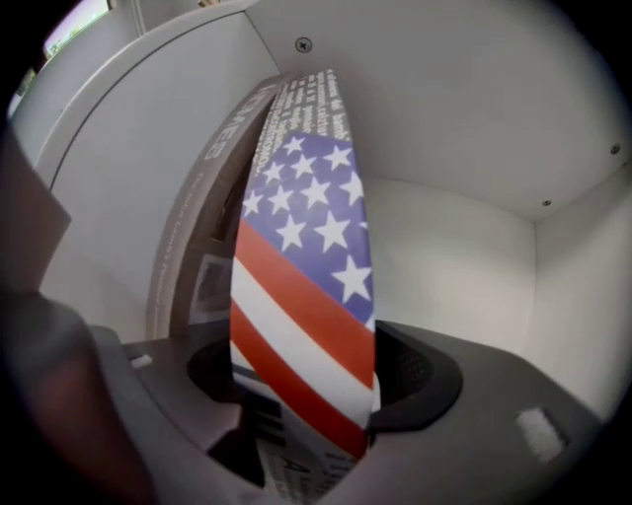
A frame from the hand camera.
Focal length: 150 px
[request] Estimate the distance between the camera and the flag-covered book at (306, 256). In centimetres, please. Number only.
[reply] 5.0
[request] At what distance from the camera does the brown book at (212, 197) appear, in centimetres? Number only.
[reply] 6.1
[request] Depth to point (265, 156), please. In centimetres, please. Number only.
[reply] 6.8
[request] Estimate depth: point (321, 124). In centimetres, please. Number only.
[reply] 6.7
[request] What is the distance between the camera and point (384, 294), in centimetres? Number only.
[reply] 17.7
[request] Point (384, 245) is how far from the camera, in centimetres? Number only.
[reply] 19.0
